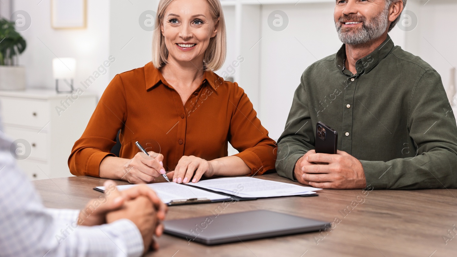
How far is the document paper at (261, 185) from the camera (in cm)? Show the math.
Edge pixels: (203, 188), (317, 188)
Actual size ≈ 34.5 cm
Size in the image = 317 - 203 = 114 px
Focal length ≈ 500 px
Depth = focal length * actual size / size in the image = 500 * 34.5 / 114 = 151.3 cm
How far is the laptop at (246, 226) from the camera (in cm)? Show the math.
Edge pixels: (173, 235), (314, 219)
Actual size ≈ 29.6 cm
Size in the image = sqrt((314 - 173)^2 + (235 - 219)^2) = 142 px
Depth = focal length * actual size / size in the image = 500 * 29.6 / 142 = 104.2 cm
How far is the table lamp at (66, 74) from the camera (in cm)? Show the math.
Edge pixels: (64, 57), (64, 92)
Actual size ≈ 29.5 cm
Size in the image = 92 - 57 = 35 px
Depth = focal length * actual size / size in the image = 500 * 29.5 / 35 = 421.4 cm
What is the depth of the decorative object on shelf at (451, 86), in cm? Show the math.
Edge pixels: (452, 66), (452, 106)
Actual size ≈ 25.8 cm
Size in the image = 106 - 66 = 40 px
Depth = focal length * actual size / size in the image = 500 * 25.8 / 40 = 322.5 cm
